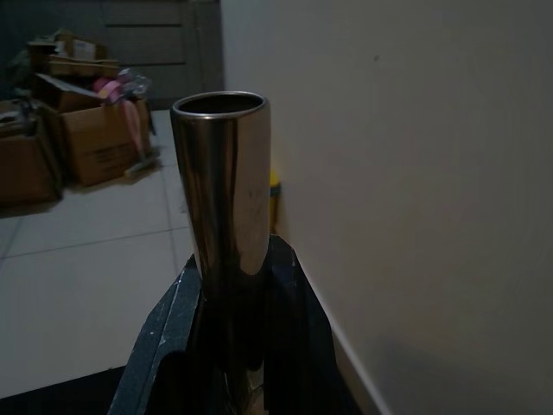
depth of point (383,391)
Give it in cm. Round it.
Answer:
About 63 cm
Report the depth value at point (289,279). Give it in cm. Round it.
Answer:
About 7 cm
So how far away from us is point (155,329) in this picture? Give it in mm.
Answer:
About 68 mm
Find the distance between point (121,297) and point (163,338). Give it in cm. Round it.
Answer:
About 93 cm
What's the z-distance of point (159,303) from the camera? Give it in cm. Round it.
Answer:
About 8 cm
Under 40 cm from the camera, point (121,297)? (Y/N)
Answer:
N
